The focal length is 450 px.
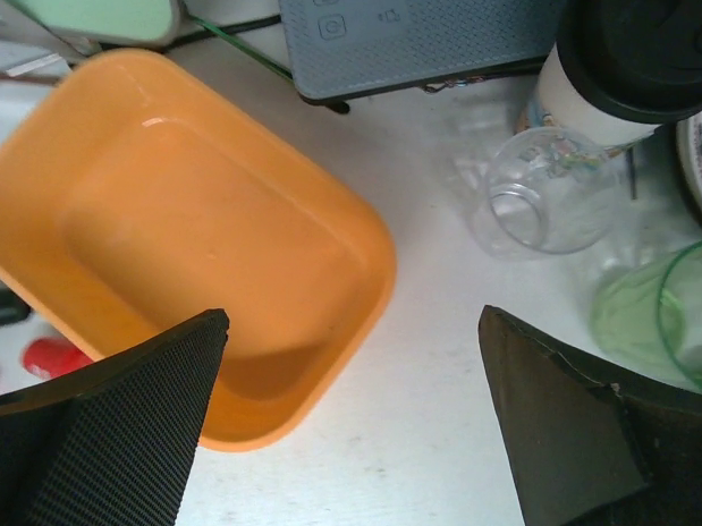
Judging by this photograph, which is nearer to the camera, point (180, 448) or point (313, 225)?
point (180, 448)

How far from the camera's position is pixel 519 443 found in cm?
11.3

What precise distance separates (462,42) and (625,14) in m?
0.104

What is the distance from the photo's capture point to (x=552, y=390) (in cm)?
9.3

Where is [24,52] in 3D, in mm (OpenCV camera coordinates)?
(-255, -164, 347)

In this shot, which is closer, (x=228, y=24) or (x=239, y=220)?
(x=239, y=220)

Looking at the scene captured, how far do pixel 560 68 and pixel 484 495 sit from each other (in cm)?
26.1

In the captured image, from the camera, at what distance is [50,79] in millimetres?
343

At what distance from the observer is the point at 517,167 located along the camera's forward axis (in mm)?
297

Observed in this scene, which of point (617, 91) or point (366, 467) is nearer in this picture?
point (617, 91)

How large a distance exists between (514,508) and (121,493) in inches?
10.82

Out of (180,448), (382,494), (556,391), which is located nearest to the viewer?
(556,391)

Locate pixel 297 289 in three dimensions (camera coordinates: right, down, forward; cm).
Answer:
(-3.7, 1.9, 31.2)

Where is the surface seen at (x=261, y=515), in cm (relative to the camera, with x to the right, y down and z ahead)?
(-5.9, 16.5, 28.7)

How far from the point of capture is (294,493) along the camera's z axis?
0.947ft

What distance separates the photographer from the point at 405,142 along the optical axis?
0.332 meters

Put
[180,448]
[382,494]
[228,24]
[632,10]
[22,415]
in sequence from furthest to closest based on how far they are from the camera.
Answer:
[228,24] → [382,494] → [632,10] → [180,448] → [22,415]

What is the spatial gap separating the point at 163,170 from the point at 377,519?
284 mm

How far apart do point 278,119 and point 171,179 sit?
0.091 meters

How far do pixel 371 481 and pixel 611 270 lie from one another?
0.723 feet

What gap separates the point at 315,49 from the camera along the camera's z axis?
29.3 centimetres

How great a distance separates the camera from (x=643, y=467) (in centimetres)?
6.4

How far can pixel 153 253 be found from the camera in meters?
0.318
